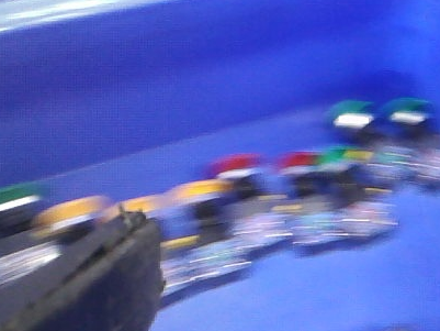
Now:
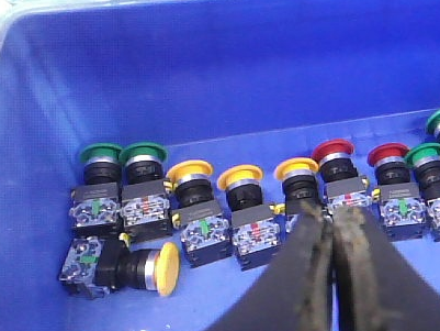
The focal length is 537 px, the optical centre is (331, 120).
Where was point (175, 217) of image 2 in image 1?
hidden
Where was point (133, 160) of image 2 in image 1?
out of view
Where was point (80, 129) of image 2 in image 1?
out of view
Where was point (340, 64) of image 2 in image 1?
[230, 70]
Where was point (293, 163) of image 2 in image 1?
[190, 189]
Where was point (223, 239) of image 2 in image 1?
hidden
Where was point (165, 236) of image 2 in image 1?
hidden
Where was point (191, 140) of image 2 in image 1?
[68, 172]
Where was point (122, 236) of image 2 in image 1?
out of view
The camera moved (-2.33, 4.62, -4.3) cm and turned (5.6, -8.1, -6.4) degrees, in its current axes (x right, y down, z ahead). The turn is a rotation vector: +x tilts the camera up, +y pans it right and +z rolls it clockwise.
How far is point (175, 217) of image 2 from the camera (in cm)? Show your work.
Same point in image 1: hidden, so can't triangulate
Estimated depth ≈ 41.6 cm
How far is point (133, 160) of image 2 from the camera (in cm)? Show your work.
Same point in image 1: out of view, so can't triangulate
Estimated depth ≈ 44.4 cm
